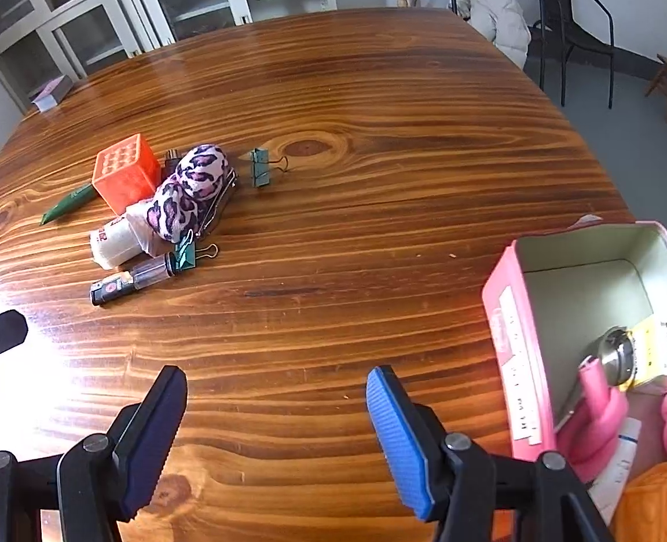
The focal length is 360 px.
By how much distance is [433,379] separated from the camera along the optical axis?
0.700ft

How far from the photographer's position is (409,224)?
0.276 meters

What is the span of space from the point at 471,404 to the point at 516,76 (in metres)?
0.445

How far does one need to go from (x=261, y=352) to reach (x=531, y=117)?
393 mm

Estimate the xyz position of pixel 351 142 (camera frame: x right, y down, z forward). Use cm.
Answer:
(2.1, -12.5, 33.3)

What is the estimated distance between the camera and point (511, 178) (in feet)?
0.980

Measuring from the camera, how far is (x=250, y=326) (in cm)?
23.8

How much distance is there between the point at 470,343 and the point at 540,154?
0.232 m

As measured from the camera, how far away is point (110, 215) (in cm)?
31.0

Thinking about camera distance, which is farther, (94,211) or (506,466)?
(94,211)

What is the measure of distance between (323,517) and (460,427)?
98 mm

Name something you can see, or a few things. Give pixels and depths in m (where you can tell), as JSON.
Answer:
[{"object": "pink container", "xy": [602, 348]}, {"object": "pouch", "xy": [188, 191], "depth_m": 0.258}]

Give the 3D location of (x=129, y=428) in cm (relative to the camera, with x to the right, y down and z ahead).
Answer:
(-5.0, 4.0, 7.2)

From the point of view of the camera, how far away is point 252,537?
165 millimetres

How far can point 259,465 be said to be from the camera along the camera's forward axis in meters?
0.190

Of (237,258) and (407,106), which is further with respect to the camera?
(407,106)

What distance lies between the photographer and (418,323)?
0.233 m
